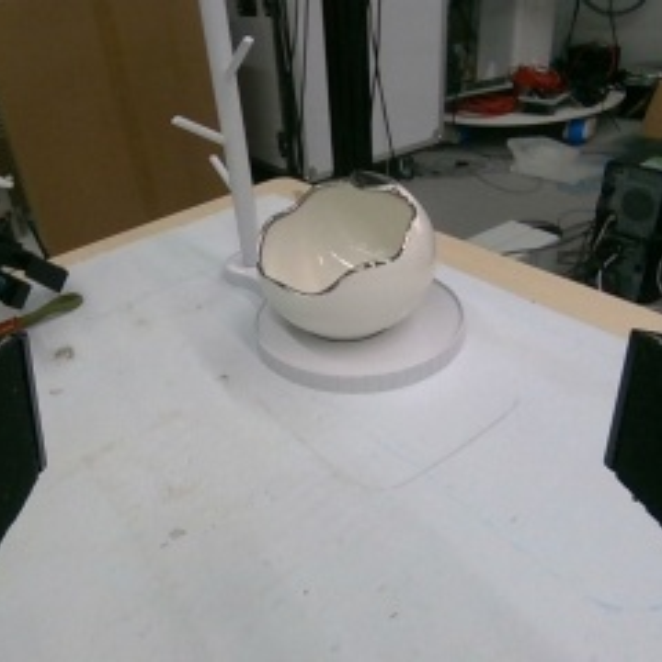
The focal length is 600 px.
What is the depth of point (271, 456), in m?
0.39
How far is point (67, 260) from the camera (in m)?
0.70
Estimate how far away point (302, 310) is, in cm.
42.8
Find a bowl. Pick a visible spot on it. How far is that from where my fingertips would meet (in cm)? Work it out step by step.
Where the fingertips would meet: pixel (305, 365), depth ≈ 11.2 cm
Bowl: pixel (346, 244), depth ≈ 48.8 cm
Ahead = object depth − fingertip depth = 48.8 − 11.2 = 37.6 cm
Right of the fingertips ≈ 6.2 cm
Down from the fingertips ≈ -7.7 cm
Straight-line distance = √(ahead² + right² + down²) = √(37.6² + 6.2² + (-7.7)²) = 38.9 cm
